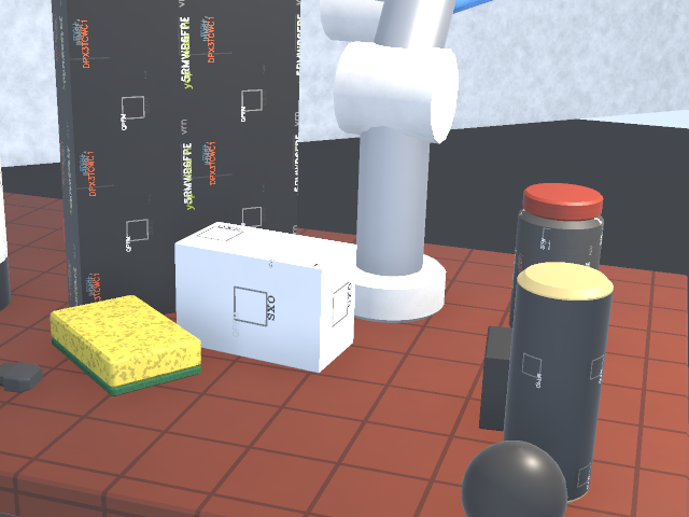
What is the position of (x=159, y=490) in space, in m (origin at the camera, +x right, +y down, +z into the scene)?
(-0.108, 0.135, 0.612)

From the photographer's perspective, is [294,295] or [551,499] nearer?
[551,499]

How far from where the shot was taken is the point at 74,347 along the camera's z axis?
76.4cm

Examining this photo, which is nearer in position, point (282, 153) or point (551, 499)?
point (551, 499)

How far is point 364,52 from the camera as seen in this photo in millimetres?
832

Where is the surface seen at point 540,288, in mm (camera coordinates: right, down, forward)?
(107, 16, 572)

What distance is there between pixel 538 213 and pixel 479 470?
29.7 centimetres

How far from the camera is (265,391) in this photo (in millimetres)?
739

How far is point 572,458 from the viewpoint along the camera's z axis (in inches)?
23.49

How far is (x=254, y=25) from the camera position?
0.829m

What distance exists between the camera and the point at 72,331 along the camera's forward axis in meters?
0.764

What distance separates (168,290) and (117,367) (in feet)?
0.502

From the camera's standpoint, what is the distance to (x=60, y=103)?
813mm

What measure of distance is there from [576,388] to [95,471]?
0.288 m

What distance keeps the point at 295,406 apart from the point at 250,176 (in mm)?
229

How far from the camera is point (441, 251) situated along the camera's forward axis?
1.049 m

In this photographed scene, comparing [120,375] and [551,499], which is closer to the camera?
[551,499]
